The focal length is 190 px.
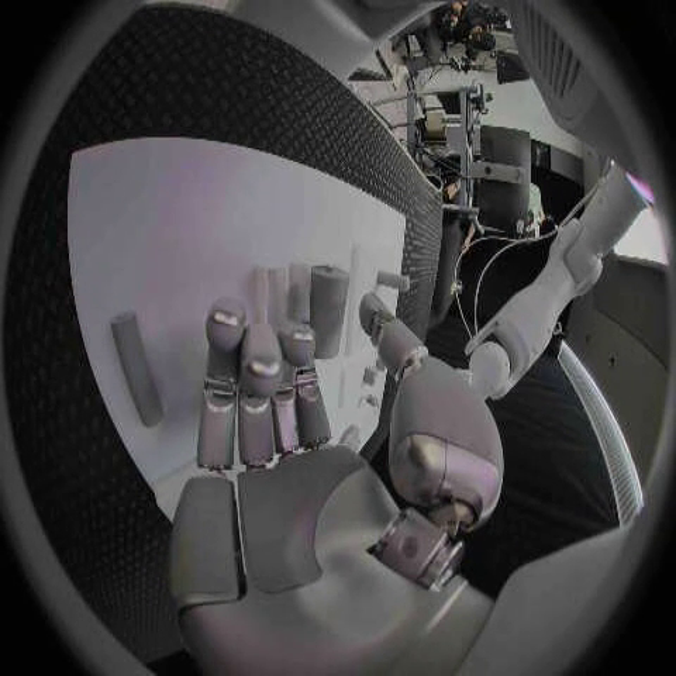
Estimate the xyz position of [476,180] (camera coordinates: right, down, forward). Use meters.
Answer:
(0.792, -0.696, 0.739)

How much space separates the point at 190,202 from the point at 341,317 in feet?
0.419

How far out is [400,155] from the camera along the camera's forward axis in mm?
243

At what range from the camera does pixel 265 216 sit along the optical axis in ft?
0.386

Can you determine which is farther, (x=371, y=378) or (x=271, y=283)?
(x=371, y=378)

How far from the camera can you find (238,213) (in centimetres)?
10.3

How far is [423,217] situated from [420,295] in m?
0.170

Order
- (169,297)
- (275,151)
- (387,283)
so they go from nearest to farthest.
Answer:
(169,297) → (275,151) → (387,283)

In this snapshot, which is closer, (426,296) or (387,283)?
(387,283)

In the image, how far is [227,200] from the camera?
95 mm

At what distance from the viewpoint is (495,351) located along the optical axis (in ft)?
0.849

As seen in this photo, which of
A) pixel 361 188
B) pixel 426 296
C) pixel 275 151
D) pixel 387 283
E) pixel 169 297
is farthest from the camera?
pixel 426 296

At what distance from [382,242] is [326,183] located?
122mm

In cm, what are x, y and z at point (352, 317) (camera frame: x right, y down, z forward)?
(2.1, -1.8, 22.0)

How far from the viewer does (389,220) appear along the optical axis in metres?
0.251

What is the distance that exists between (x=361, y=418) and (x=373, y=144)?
0.354 meters

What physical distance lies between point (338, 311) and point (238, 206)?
97 millimetres

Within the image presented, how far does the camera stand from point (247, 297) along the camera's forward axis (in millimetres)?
123

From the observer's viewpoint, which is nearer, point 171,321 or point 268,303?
point 171,321

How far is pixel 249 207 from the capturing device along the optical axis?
0.107m

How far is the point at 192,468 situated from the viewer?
10.9cm

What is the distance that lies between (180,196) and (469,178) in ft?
4.076

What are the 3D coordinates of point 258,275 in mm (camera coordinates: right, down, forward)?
(-54, -35, 125)
